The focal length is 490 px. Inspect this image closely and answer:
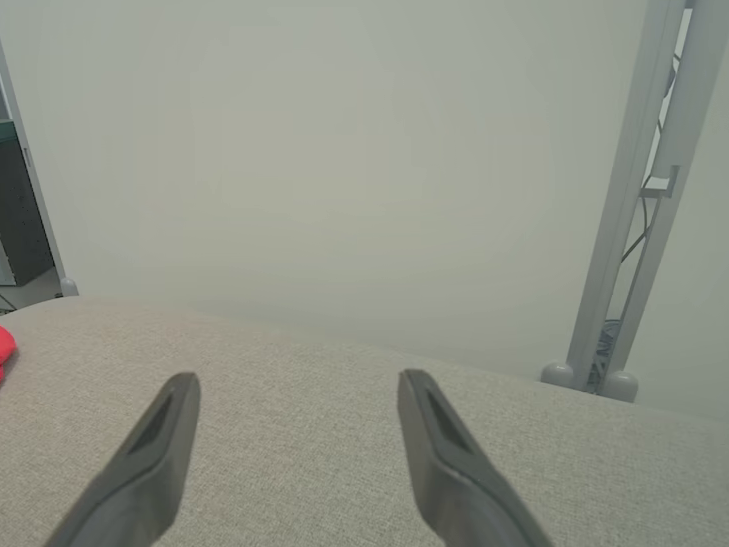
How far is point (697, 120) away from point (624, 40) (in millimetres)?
112

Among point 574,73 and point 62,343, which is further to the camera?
point 574,73

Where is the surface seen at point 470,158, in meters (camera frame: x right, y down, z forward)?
(0.125, -0.137, 0.652)

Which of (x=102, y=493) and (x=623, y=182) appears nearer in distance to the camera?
(x=102, y=493)

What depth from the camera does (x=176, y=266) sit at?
0.877 meters

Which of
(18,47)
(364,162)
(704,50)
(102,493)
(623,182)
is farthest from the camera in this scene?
(18,47)

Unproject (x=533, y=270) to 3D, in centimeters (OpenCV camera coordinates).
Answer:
(21.1, -0.1, 67.1)

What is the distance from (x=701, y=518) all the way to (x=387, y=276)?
50.1cm

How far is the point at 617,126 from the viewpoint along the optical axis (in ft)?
1.946

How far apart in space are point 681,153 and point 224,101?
571mm

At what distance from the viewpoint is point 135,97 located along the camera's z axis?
0.784 m

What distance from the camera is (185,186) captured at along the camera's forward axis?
0.810m

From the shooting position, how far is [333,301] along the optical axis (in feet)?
2.579

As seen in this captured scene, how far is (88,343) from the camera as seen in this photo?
46.3 centimetres

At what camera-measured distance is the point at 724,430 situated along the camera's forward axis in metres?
0.385

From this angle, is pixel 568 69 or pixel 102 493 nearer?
pixel 102 493

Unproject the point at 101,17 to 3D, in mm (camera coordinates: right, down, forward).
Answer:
(-401, -391, 753)

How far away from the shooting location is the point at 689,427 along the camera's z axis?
0.388 meters

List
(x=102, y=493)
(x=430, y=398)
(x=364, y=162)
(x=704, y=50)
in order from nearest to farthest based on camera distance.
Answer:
(x=102, y=493) → (x=430, y=398) → (x=704, y=50) → (x=364, y=162)

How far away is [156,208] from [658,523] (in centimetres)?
81.6

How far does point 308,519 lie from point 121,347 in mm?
292

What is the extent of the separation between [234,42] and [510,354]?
575mm

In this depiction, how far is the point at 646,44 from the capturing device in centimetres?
56.2
